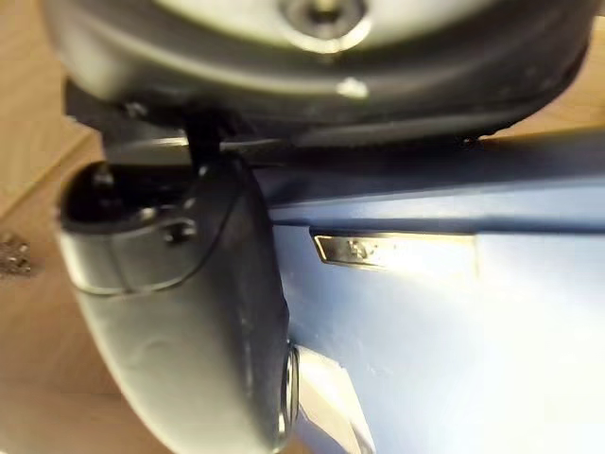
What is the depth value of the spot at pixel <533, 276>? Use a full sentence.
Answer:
The depth of the spot at pixel <533, 276> is 5.2 cm.
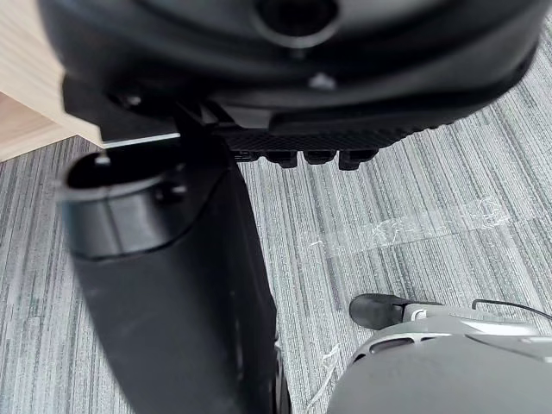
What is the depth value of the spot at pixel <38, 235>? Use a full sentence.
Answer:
The depth of the spot at pixel <38, 235> is 89.5 cm.
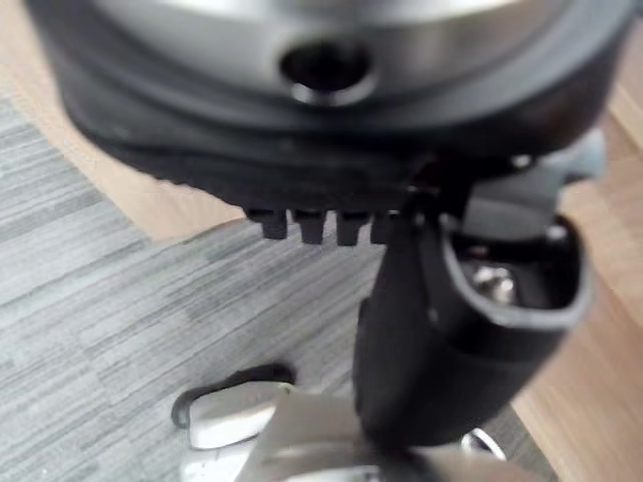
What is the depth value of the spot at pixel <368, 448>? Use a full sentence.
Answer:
The depth of the spot at pixel <368, 448> is 9.0 cm.
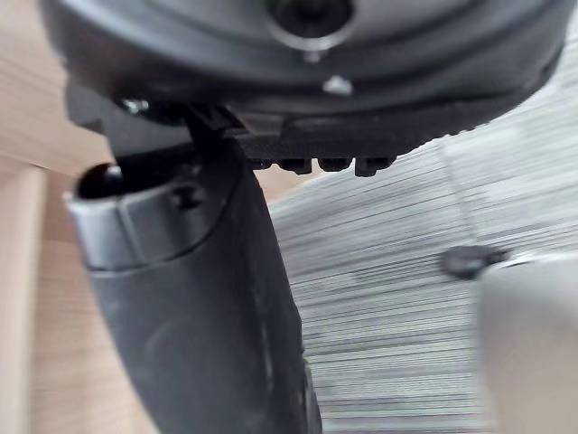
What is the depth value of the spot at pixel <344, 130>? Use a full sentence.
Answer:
The depth of the spot at pixel <344, 130> is 6.3 cm.
